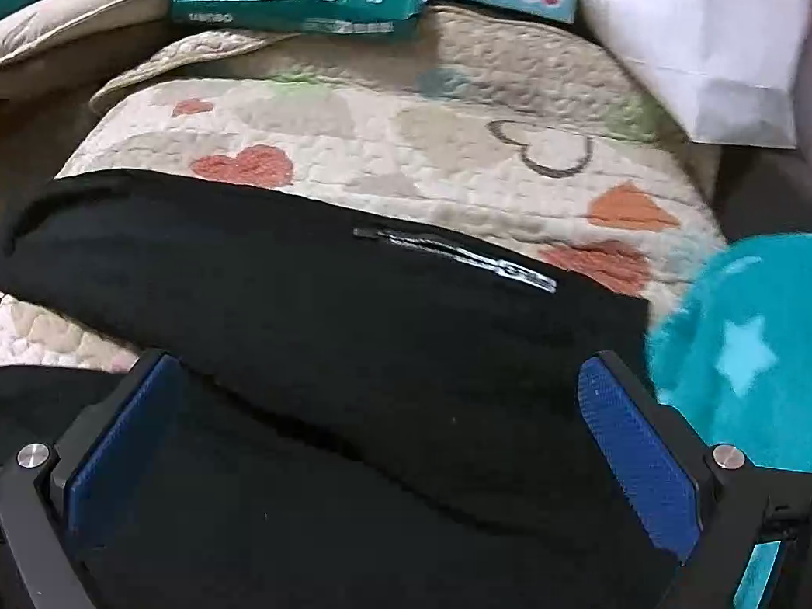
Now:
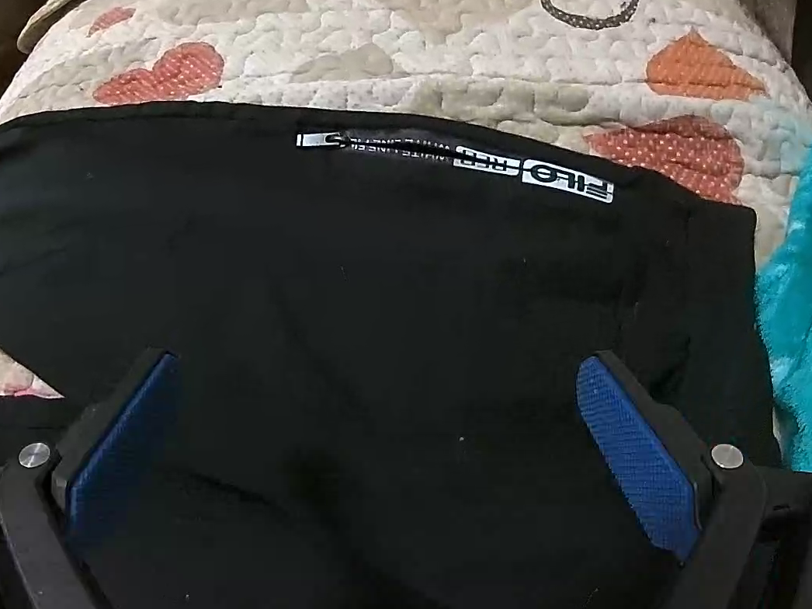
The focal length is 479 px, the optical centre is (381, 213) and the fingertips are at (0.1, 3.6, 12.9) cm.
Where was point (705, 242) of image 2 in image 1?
[612, 318]
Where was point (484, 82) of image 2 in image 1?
[476, 209]
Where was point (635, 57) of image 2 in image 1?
[581, 200]
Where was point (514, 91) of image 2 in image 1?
[495, 217]
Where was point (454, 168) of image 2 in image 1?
[454, 262]
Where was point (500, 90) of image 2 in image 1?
[486, 216]
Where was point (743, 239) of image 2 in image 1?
[639, 318]
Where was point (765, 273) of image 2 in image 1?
[652, 337]
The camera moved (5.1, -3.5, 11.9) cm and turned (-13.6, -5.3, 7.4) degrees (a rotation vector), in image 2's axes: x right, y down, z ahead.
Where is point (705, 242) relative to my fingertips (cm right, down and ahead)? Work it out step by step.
Match in image 1: (612, 318)
Lens distortion: too large to triangulate
Depth ≈ 18.2 cm
Right of the camera ≈ 14.8 cm
Down from the camera ≈ 1.3 cm
From the fingertips = (right, down, depth) - fingertips = (14.8, 1.3, 18.2) - (0.1, 3.6, 12.9) = (14.7, -2.3, 5.3) cm
Between the fingers? no
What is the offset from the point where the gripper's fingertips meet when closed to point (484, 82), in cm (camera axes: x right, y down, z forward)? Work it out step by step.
Match in image 1: (476, 209)
Lens distortion: small
Without the rotation = (476, 209) rotated by (13.6, 5.3, -7.4) degrees = (518, 75)
Shift in x = 518 - 484 = 34 px
Pixels from centre = 518 - 381 = 137 px
Depth = (focal length · move right - pixels from centre · move ahead) / shift = (479 · 5.1 - 137 · 11.9) / 34 = (2442.9 - 1630.3) / 34 = 812.6 / 34 = 23.9 cm
Right of the camera ≈ 5.3 cm
Down from the camera ≈ -6.8 cm
From the fingertips = (right, down, depth) - fingertips = (5.3, -6.8, 23.9) - (0.1, 3.6, 12.9) = (5.2, -10.4, 11.0) cm
Between the fingers? no
